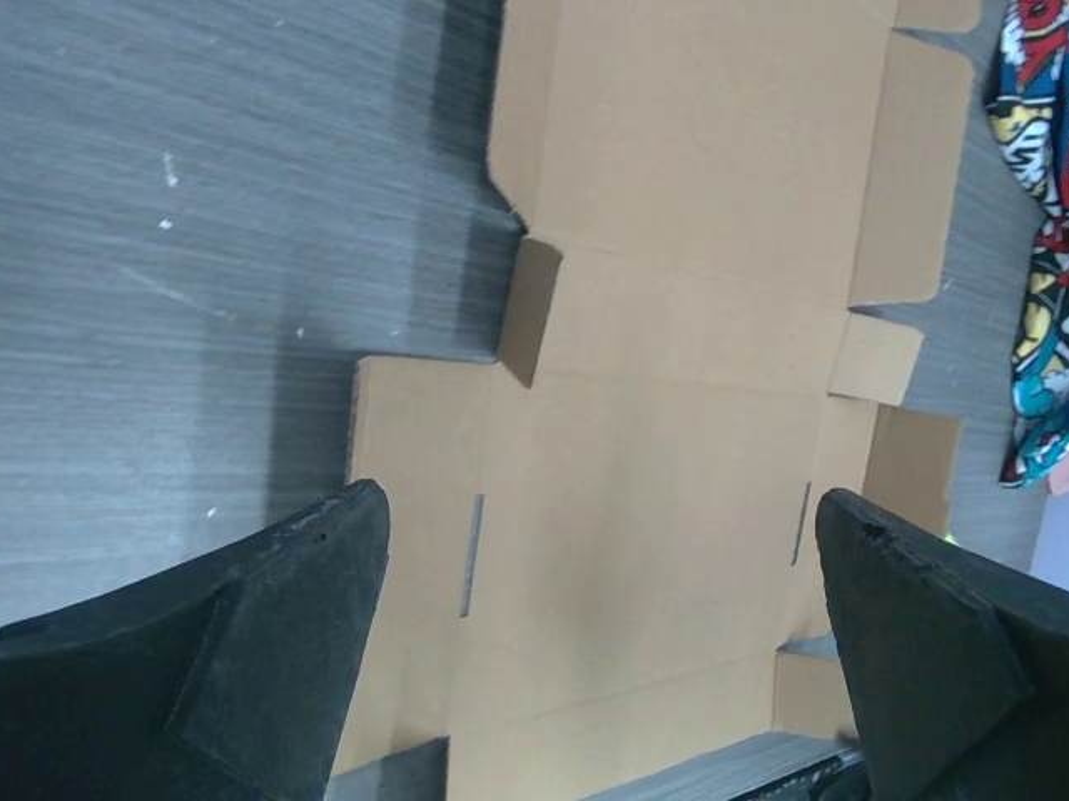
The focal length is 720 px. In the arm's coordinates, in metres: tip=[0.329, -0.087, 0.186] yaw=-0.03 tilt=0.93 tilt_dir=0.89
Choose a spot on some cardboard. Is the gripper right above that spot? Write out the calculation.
Cardboard: at (727, 137)
Where the gripper would land: (324, 390)
Error right in the picture ≈ 0.216 m
Error up in the picture ≈ 0.117 m
Picture right, in the arm's axes = (cos(yaw), sin(yaw)) = (cos(-0.03), sin(-0.03)) = (1.000, -0.030)
Picture up, in the arm's axes = (-sin(yaw), cos(yaw)) = (0.030, 1.000)
Move = error right * picture right + error up * picture up = 0.216 * (1.000, -0.030) + 0.117 * (0.030, 1.000) = (0.220, 0.111) m
Goal = tip + move = (0.329, -0.087) + (0.220, 0.111) = (0.549, 0.024) m
Distance to move = sqrt(0.220^2 + 0.111^2) = 0.246 m
Lined up (within 0.02 m)? 0.246 >= 0.02, so no
